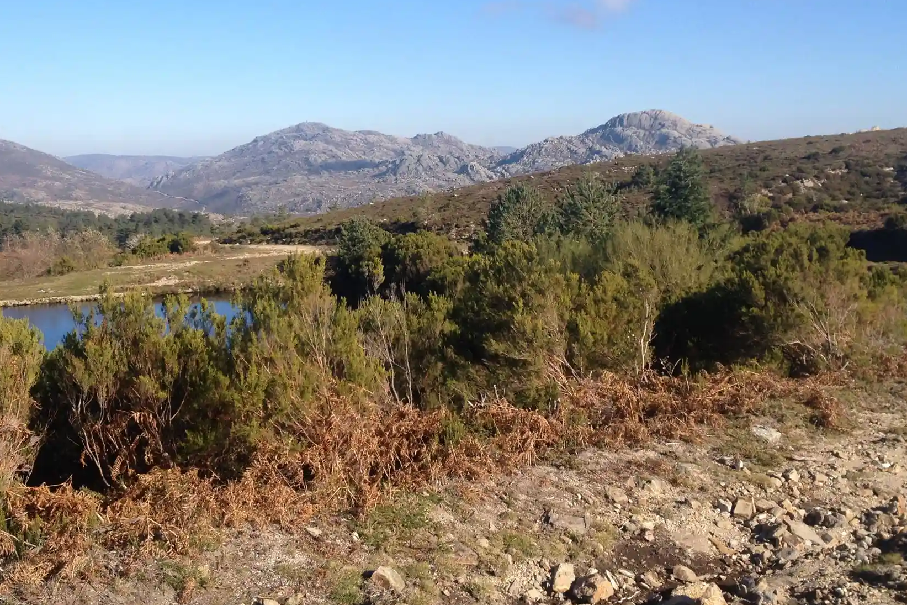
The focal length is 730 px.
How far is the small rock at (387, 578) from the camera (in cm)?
555.1
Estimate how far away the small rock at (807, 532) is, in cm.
649.6
